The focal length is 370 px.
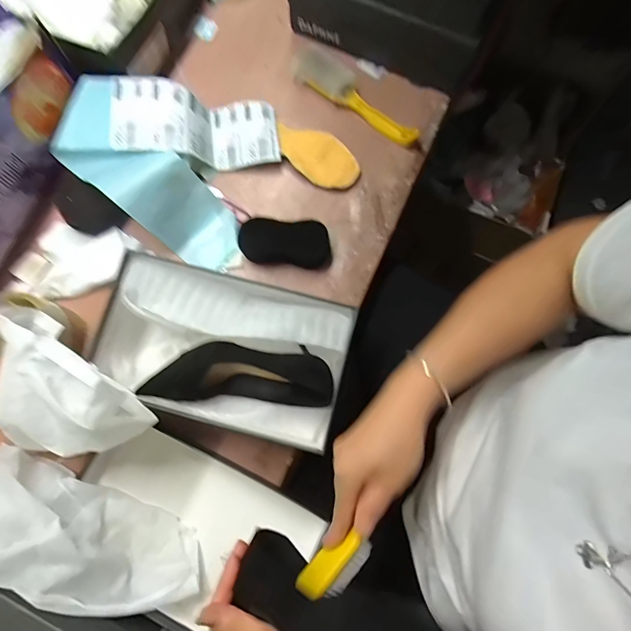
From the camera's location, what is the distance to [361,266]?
1.773 ft

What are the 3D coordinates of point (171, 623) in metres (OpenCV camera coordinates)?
(-0.165, 0.354, 0.423)

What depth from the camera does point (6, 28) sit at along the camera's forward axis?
447mm

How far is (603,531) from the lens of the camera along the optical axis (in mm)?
200

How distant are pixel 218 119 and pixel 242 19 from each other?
0.214 m

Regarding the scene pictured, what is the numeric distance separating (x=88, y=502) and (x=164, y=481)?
0.085m

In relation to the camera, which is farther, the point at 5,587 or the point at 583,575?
the point at 5,587

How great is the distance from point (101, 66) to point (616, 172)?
3.975ft

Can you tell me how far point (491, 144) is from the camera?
3.476 ft

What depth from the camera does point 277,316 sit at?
1.495 ft

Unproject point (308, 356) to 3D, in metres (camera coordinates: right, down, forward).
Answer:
(-0.009, 0.051, 0.461)

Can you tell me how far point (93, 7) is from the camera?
0.516 m

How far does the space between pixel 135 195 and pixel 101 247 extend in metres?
0.108

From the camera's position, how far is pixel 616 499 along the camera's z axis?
198 millimetres

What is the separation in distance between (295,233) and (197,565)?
442mm

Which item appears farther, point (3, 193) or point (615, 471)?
point (3, 193)

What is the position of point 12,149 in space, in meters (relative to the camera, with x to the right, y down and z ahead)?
(-0.387, -0.212, 0.470)

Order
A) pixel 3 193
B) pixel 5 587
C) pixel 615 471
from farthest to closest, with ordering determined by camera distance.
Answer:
pixel 3 193, pixel 5 587, pixel 615 471

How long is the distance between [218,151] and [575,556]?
0.602 metres

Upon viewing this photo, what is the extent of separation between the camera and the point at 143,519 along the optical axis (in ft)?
1.484

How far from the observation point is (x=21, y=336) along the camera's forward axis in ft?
1.053

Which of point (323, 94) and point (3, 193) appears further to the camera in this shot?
point (323, 94)

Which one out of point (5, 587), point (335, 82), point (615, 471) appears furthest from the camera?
point (335, 82)
